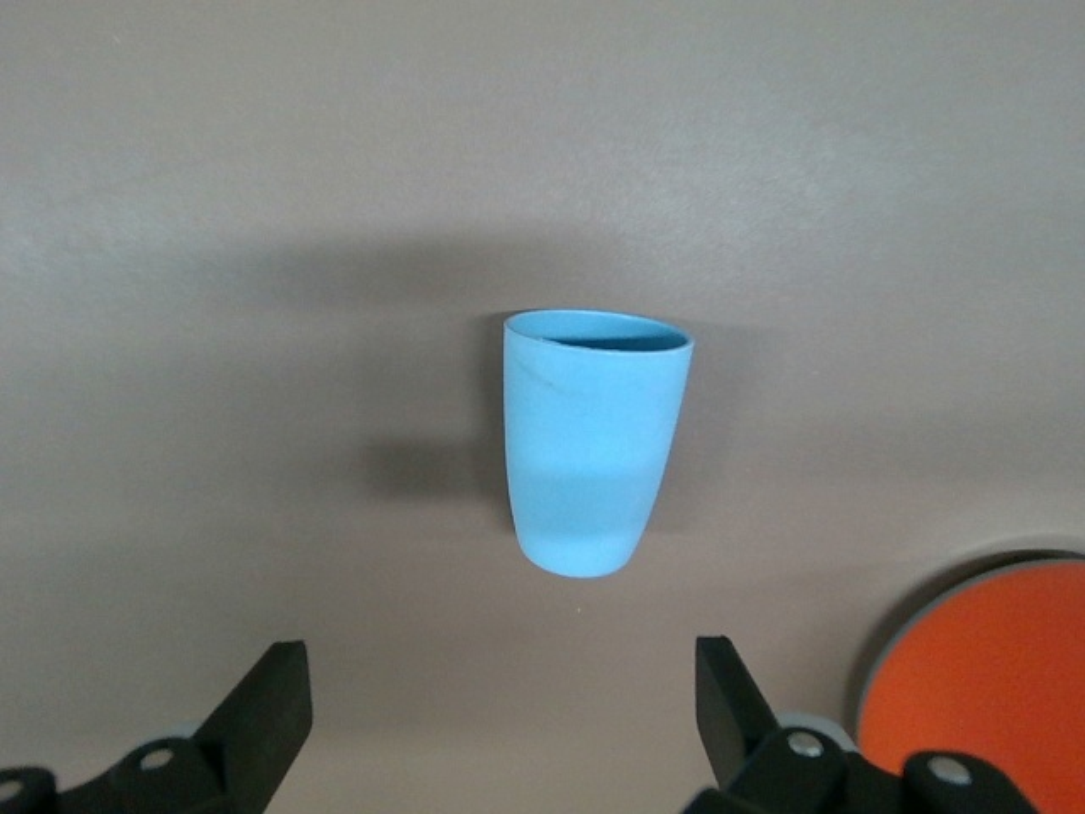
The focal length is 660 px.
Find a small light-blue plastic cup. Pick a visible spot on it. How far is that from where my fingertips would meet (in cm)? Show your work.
Where the fingertips would meet: at (503, 648), depth ≈ 16.4 cm
Small light-blue plastic cup: at (594, 377), depth ≈ 24.3 cm
Forward = object depth - fingertip depth = 24.3 - 16.4 = 7.9 cm
Right of the fingertips ≈ 2.8 cm
Down from the fingertips ≈ -7.2 cm
Distance = sqrt(forward^2 + right^2 + down^2) = sqrt(7.9^2 + 2.8^2 + (-7.2)^2) = 11.0 cm
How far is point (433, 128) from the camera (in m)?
0.284
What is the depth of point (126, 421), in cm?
32.3
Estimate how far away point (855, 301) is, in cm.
29.8
